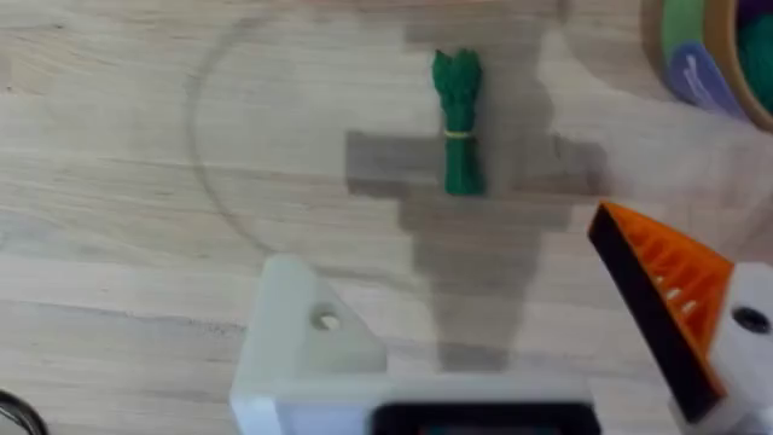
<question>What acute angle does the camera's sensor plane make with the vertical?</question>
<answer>about 78 degrees</answer>
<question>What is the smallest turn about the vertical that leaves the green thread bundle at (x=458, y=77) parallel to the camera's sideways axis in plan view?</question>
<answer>about 84 degrees</answer>
